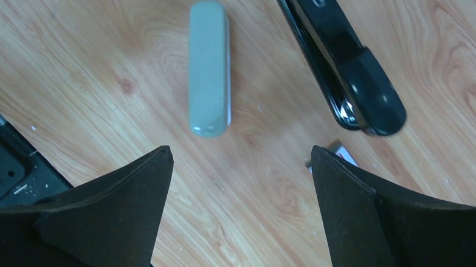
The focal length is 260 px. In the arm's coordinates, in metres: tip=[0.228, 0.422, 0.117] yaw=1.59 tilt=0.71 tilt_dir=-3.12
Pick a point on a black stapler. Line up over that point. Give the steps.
Black stapler: at (361, 96)
Going straight down, the gripper lands at: (237, 120)
Offset right in the image ≈ 0.088 m
Offset up in the image ≈ 0.027 m
Image right, in the arm's axes = (cos(yaw), sin(yaw)) = (cos(1.59), sin(1.59)) = (-0.019, 1.000)
Image up, in the arm's axes = (-sin(yaw), cos(yaw)) = (-1.000, -0.019)
Move = offset right * image right + offset up * image up = 0.088 * (-0.019, 1.000) + 0.027 * (-1.000, -0.019) = (-0.029, 0.087) m
Goal = tip + move = (0.228, 0.422) + (-0.029, 0.087) = (0.199, 0.509) m
Distance to move = sqrt((-0.029)^2 + 0.087^2) = 0.092 m
Lined up to begin with (within 0.02 m)? 0.092 >= 0.02, so no
